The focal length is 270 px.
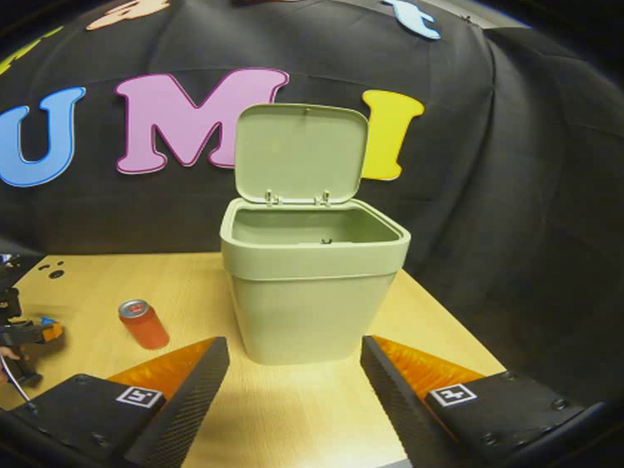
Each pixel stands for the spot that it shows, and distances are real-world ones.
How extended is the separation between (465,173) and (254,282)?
2.595 feet

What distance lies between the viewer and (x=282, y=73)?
1.490 feet

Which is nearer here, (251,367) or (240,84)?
(251,367)

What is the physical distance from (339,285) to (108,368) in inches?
16.82

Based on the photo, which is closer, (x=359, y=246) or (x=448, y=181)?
(x=359, y=246)

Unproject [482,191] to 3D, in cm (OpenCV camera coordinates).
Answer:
(57.2, -16.5, 74.2)

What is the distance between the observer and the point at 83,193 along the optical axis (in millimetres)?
465

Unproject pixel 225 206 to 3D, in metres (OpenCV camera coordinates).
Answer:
(-0.213, -0.078, 0.624)

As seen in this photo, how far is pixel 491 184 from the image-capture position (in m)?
0.71

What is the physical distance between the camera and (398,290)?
2.161 feet

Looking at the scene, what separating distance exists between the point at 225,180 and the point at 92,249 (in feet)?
1.59

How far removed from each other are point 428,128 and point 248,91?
476mm

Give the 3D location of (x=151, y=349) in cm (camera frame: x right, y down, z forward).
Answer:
(-27.9, 23.0, 35.9)

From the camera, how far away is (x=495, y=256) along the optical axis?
2.503 feet

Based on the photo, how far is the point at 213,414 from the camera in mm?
273

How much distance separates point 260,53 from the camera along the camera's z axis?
416 millimetres

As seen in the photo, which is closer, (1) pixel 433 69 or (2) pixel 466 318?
(1) pixel 433 69

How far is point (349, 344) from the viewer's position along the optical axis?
1.186 ft

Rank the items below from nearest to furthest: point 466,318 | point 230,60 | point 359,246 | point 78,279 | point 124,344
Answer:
point 359,246 → point 124,344 → point 230,60 → point 78,279 → point 466,318

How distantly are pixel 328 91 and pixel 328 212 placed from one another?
0.32m

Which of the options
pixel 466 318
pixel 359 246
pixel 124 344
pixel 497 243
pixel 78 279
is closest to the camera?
pixel 359 246

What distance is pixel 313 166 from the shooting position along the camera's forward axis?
41.3 cm

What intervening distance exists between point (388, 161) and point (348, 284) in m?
0.50
